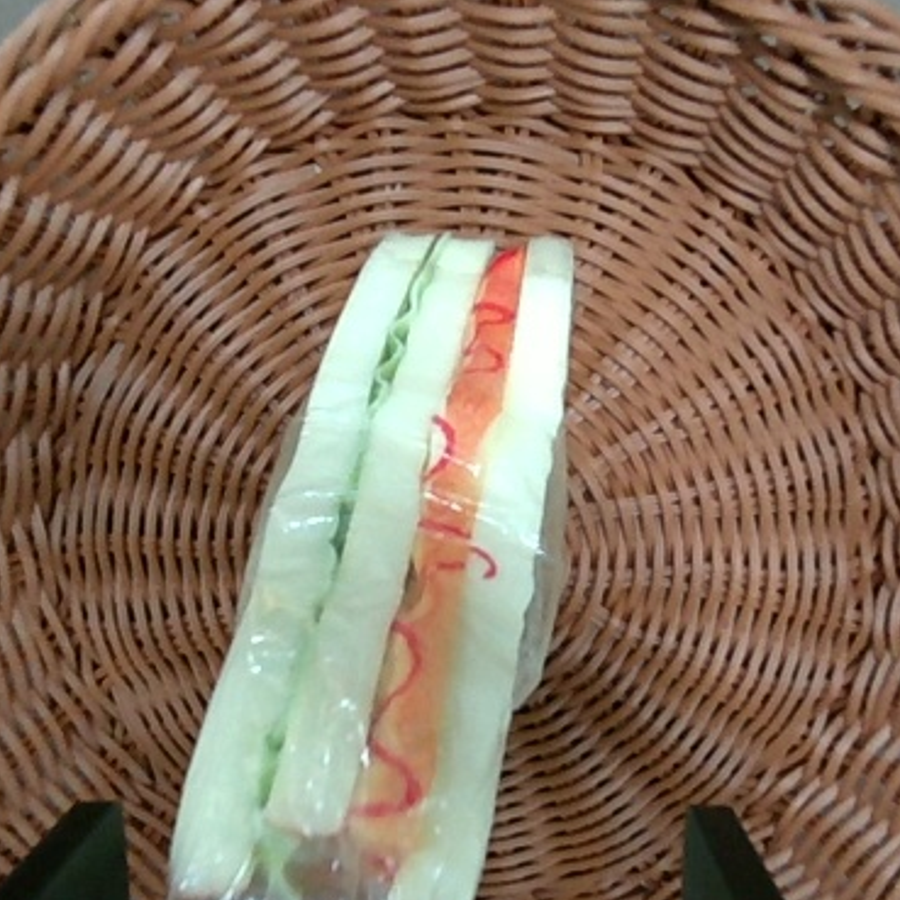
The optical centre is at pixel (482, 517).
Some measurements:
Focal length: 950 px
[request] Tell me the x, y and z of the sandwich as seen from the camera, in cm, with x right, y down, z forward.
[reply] (-1.4, 2.6, 15.6)
